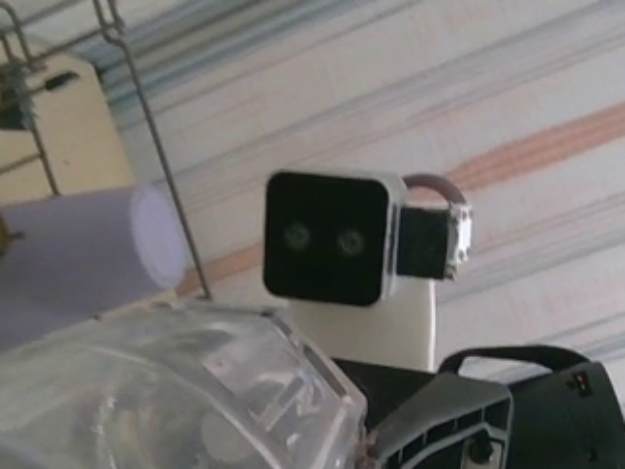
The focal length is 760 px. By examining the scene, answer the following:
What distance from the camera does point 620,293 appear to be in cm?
78.3

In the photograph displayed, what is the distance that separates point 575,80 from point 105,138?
0.493 metres

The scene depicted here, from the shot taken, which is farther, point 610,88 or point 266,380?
point 610,88

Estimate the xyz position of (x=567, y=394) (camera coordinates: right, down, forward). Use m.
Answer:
(0.100, 0.062, 0.286)

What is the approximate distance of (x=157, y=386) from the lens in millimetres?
103

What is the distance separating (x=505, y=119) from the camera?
806mm

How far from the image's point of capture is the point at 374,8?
0.833 meters

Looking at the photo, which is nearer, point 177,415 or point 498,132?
point 177,415

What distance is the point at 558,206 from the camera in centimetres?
79.6

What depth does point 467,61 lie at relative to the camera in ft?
2.669

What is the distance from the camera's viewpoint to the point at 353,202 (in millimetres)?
231

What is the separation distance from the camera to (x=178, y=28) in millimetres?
853

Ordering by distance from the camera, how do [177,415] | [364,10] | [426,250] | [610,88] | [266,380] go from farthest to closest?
[364,10] → [610,88] → [426,250] → [266,380] → [177,415]

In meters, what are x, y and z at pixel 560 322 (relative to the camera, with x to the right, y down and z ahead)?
(0.268, 0.095, 0.798)

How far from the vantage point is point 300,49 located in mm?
853

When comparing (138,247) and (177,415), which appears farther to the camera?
(138,247)

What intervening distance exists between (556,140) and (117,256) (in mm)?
540

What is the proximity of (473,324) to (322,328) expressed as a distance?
60.3 cm

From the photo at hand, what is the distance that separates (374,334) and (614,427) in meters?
0.111

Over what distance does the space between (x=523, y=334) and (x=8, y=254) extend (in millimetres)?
564

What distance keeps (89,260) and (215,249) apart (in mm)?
469

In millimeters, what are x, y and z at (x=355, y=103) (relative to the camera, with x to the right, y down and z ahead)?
(48, -141, 842)

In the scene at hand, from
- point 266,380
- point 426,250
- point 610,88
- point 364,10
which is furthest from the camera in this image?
point 364,10
